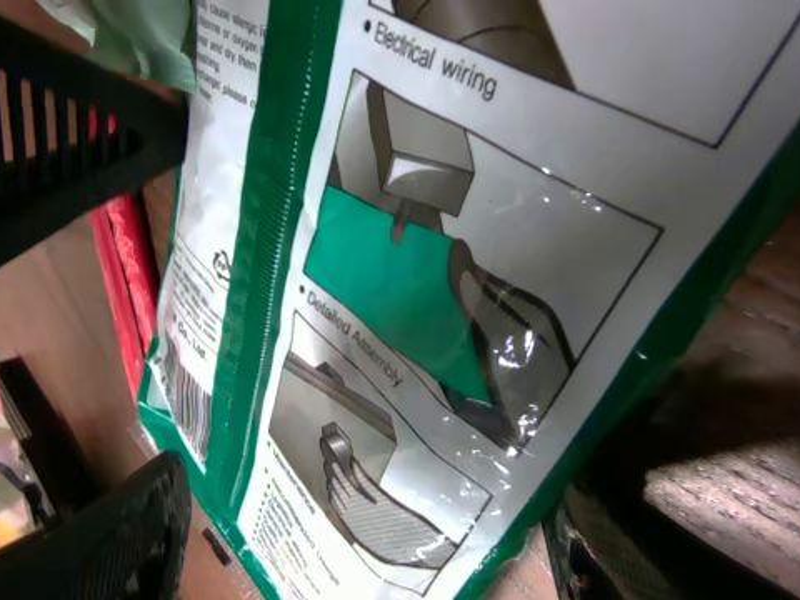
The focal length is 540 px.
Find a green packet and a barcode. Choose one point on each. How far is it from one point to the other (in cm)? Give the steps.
Green packet: at (494, 177), depth ≈ 7.7 cm
Barcode: at (190, 400), depth ≈ 16.2 cm
Gap across the image ≈ 8.5 cm
Depth gap = 16.2 - 7.7 = 8.5 cm
Distance = √(gap across the image² + depth gap²) = √(8.5² + 8.5²) = 12.0 cm
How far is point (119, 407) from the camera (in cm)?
27.9
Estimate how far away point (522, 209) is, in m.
0.07
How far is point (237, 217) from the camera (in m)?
0.12
